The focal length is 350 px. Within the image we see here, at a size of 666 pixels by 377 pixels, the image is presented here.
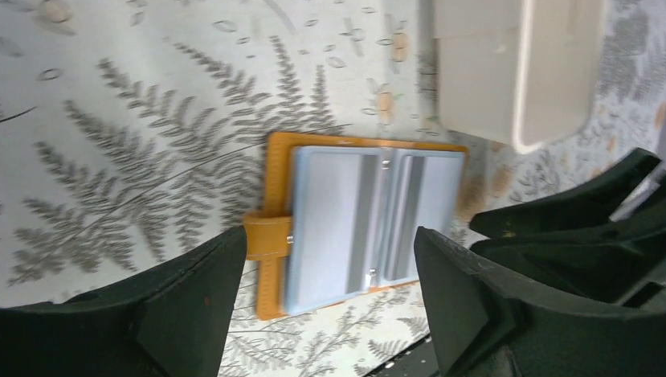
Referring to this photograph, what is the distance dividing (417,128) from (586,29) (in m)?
0.125

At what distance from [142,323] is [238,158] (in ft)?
0.351

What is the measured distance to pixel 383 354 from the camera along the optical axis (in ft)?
0.862

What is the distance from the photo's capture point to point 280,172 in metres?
0.176

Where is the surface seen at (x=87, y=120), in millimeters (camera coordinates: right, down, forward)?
(-93, -26, 131)

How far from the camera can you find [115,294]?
7.6 cm

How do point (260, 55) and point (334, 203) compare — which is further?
point (334, 203)

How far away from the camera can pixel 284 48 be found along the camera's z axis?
6.63 inches

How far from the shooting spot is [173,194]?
154 millimetres

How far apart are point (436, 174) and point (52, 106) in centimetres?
20.4

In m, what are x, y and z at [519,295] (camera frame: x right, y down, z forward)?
(0.041, 0.023, 0.074)

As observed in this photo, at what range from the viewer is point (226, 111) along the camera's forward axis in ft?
0.522

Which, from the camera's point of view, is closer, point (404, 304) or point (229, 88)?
point (229, 88)

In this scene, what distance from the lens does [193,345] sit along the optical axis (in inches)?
3.65

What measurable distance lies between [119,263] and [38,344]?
0.367 ft

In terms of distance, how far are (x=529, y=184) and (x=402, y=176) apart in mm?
189

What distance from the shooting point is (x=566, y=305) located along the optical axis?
0.065 metres

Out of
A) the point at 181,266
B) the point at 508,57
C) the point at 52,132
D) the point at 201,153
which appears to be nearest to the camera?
the point at 181,266

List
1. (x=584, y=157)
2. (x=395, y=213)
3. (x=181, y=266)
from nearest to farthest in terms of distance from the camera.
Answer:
(x=181, y=266) → (x=395, y=213) → (x=584, y=157)

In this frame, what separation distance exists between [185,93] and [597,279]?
0.242 m

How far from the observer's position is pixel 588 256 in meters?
0.196

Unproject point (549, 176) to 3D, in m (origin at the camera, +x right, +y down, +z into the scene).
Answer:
(0.225, -0.012, 0.354)

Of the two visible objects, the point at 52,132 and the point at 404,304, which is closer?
the point at 52,132
